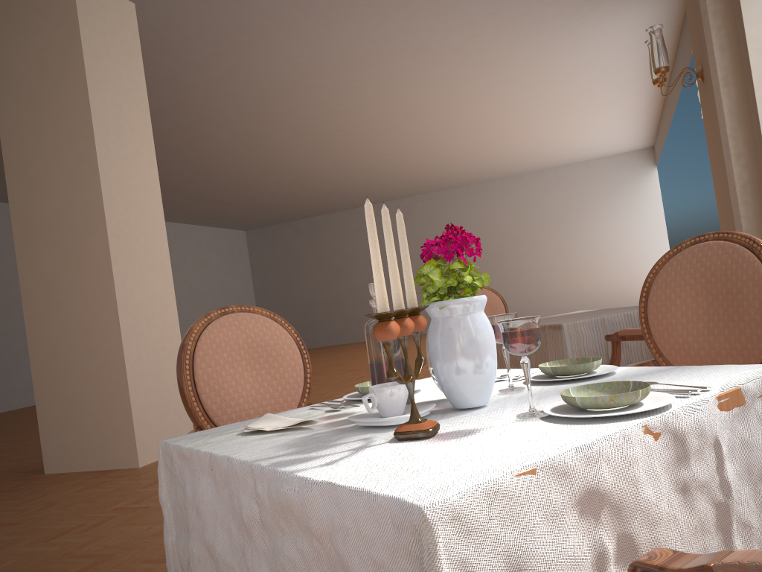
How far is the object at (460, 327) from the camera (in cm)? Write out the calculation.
Edges: (448, 223), (476, 407)
True span ≈ 30.1 cm
Span in the image = √((476 − 448)² + (407 − 223)²) = 186 px
Focal length ≈ 660 px
Depth = focal length × true span / span in the image = 660 × 30.1 / 186 = 106.8 cm
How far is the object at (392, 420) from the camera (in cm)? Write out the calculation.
Edges: (350, 420), (435, 405)
True span ≈ 13.6 cm
Span in the image = √((435 − 350)² + (420 − 405)²) = 86 px
Depth = focal length × true span / span in the image = 660 × 13.6 / 86 = 104.4 cm
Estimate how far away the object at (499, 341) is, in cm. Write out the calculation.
Edges: (501, 314), (509, 392)
True span ≈ 14.0 cm
Span in the image = √((509 − 501)² + (392 − 314)²) = 78 px
Depth = focal length × true span / span in the image = 660 × 14.0 / 78 = 118.5 cm
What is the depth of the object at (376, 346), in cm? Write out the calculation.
Edges: (372, 282), (383, 383)
True span ≈ 17.5 cm
Span in the image = √((383 − 372)² + (383 − 282)²) = 102 px
Depth = focal length × true span / span in the image = 660 × 17.5 / 102 = 113.2 cm
